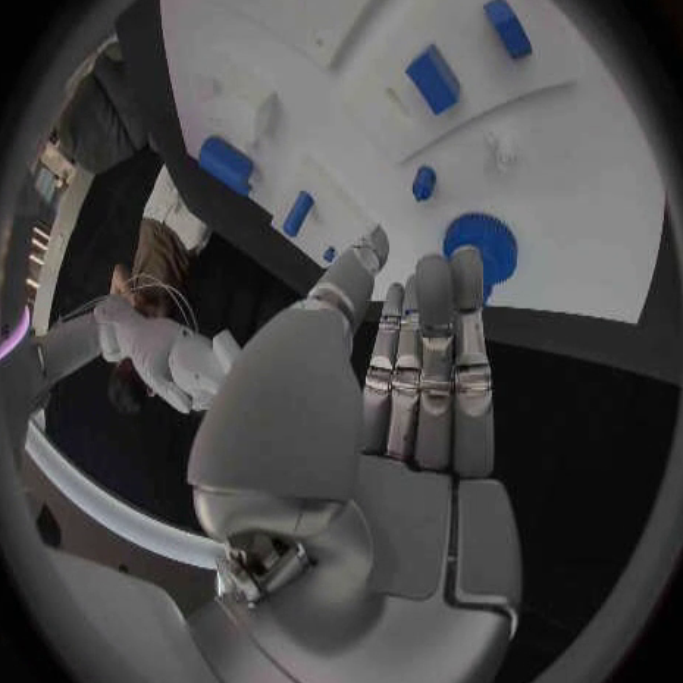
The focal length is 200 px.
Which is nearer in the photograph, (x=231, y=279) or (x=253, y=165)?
(x=253, y=165)

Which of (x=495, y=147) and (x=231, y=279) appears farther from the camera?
(x=231, y=279)

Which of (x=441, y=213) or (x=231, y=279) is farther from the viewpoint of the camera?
(x=231, y=279)

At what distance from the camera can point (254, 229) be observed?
1.290ft

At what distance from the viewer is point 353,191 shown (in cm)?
15.8

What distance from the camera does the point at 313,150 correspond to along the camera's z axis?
0.443 ft

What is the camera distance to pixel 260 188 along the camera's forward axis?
0.713 feet

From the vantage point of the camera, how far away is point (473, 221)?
110 mm

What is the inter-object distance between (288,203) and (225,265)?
29.54 inches

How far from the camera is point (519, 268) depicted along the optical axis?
0.389 ft

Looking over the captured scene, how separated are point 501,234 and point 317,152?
14.7 cm

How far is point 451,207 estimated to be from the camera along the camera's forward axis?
0.386ft

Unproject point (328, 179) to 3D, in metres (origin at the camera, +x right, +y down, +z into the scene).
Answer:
(-0.012, -0.114, 0.154)

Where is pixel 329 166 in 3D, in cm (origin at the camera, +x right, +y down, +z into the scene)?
(-1.0, -11.8, 14.4)

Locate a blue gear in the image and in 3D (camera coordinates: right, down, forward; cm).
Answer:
(497,244), at (10.5, -5.2, 10.3)

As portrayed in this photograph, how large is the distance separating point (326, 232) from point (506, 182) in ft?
0.615

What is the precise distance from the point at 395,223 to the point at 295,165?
4.15 inches

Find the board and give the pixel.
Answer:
(607, 175)

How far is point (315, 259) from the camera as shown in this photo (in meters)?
0.307
